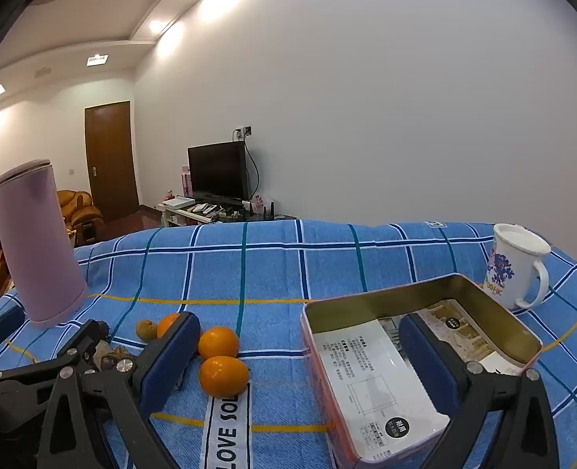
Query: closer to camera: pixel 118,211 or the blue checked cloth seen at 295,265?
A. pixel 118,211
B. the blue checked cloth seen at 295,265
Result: B
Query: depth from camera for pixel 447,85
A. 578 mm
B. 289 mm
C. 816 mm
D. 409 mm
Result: C
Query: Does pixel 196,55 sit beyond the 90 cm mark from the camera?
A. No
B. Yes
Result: B
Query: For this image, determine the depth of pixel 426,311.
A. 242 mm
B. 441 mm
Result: A
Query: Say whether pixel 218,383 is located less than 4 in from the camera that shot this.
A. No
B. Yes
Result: A
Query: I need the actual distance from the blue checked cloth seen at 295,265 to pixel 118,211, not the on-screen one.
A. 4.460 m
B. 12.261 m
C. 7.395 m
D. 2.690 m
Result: A
